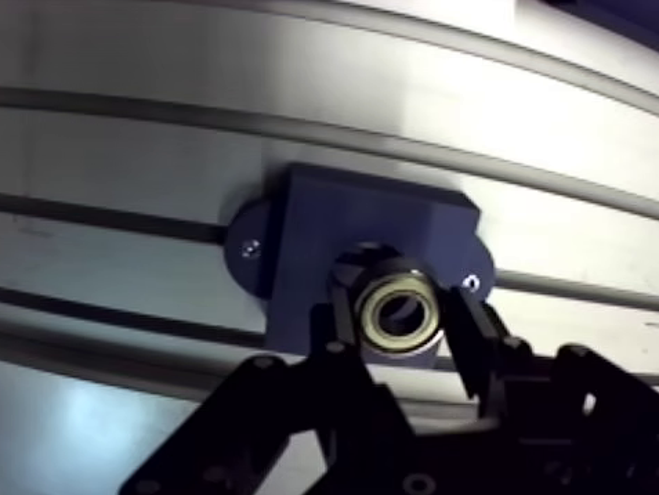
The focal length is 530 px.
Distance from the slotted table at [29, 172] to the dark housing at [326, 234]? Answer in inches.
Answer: About 5.3in.
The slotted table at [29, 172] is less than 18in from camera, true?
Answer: Yes.
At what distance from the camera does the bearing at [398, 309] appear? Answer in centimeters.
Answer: About 18.1cm.
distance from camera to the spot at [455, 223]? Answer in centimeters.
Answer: About 20.3cm.
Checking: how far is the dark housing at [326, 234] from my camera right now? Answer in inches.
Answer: About 8.0in.
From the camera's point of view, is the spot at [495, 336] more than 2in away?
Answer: Yes.
